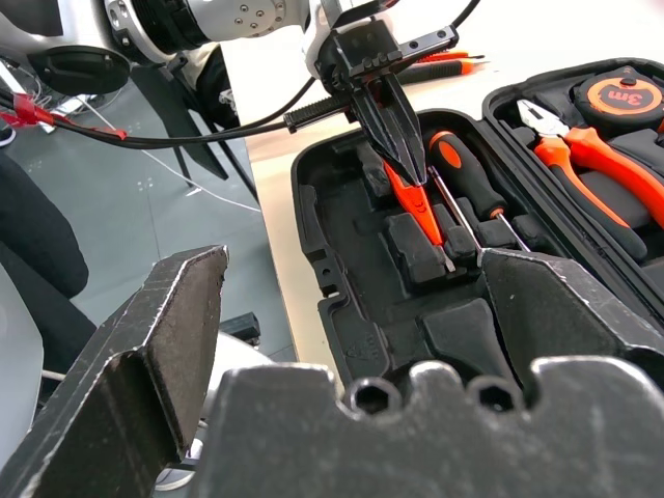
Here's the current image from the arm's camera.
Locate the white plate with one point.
No white plate in view.
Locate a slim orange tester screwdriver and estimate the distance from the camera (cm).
(417, 205), 26 cm
